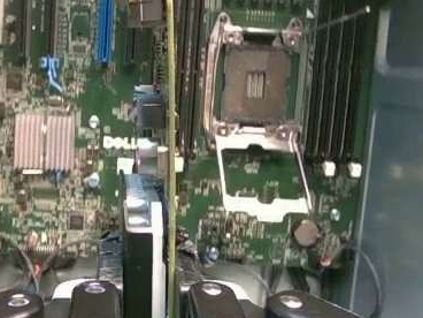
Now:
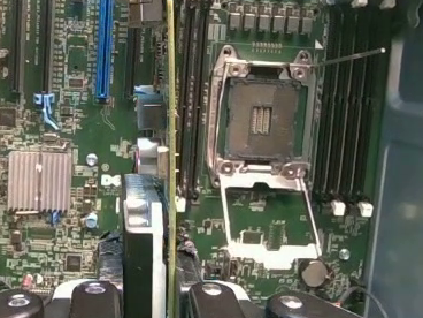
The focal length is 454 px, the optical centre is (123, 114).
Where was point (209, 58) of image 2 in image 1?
[206, 26]
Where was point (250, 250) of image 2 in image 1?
[244, 204]
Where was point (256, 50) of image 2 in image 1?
[251, 17]
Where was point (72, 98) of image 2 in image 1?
[76, 63]
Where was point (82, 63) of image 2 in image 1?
[85, 30]
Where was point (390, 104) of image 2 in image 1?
[377, 70]
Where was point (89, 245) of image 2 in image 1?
[91, 205]
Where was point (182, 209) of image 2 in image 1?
[180, 168]
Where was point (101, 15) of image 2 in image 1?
out of view
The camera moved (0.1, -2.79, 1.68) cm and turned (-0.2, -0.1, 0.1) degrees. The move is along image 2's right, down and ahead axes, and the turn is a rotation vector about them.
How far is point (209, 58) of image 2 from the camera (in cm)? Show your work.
In image 1: (206, 26)
Lens distortion: small
With the camera's turn undone = (206, 26) rotated by (0.2, 0.1, -0.1) degrees = (207, 24)
Disparity in y = 24 − 58 = -34 px
Pixels from centre = 24 − 114 = -90 px
Depth = (focal length × move down − pixels from centre × move ahead) / disparity = (454 × (-2.79) − (-90) × 1.68) / (-34) = (-1266.66 − (-151.2)) / (-34) = -1115.46 / (-34) = 32.8 cm
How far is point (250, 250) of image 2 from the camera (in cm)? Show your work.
In image 1: (244, 204)
Lens distortion: small
With the camera's turn undone = (244, 204) rotated by (0.2, 0.1, -0.1) degrees = (245, 202)
Disparity in y = 202 − 250 = -48 px
Pixels from centre = 202 − 114 = 88 px
Depth = (focal length × move down − pixels from centre × move ahead) / disparity = (454 × (-2.79) − 88 × 1.68) / (-48) = (-1266.66 − 147.84) / (-48) = -1414.5 / (-48) = 29.5 cm
